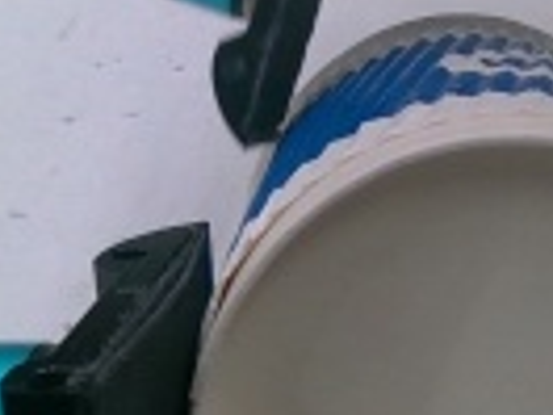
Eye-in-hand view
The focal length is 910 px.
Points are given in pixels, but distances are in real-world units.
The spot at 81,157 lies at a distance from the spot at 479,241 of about 23 centimeters.
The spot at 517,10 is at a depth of 35 centimeters.
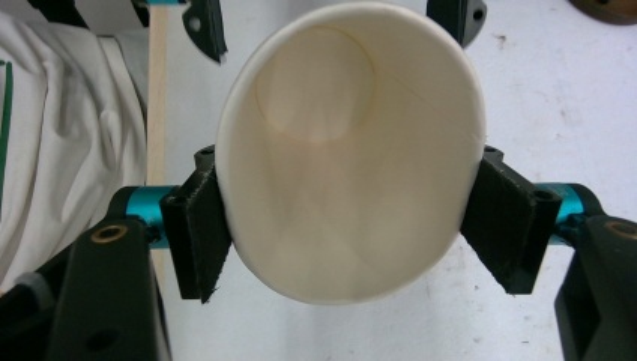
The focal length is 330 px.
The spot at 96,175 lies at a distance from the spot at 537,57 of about 36 centimeters.
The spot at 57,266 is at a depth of 7 centimeters.
